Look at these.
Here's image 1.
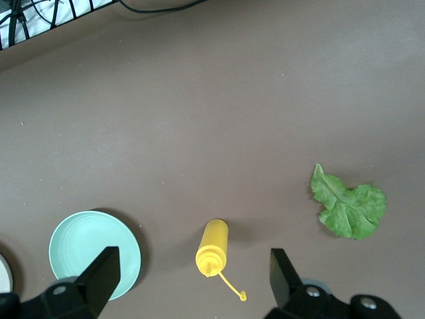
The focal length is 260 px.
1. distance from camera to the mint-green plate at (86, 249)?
approximately 550 millimeters
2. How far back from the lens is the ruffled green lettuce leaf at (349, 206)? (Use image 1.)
approximately 492 millimeters
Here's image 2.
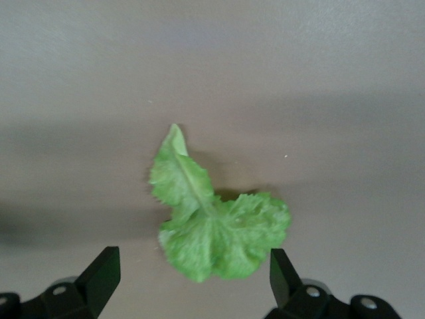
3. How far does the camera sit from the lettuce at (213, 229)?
approximately 247 millimeters
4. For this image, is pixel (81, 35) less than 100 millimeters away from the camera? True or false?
false
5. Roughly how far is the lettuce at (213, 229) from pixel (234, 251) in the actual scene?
approximately 33 millimeters
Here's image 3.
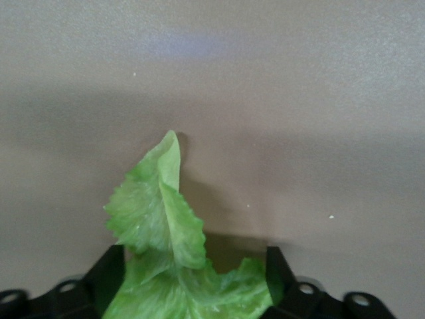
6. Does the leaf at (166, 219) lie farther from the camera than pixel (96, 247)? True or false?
false
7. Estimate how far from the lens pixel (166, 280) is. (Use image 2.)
approximately 279 millimeters
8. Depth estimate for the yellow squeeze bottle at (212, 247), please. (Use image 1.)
approximately 393 millimeters
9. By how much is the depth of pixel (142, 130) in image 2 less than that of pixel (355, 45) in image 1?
249 millimeters
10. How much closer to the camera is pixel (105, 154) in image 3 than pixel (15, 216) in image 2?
100 millimeters
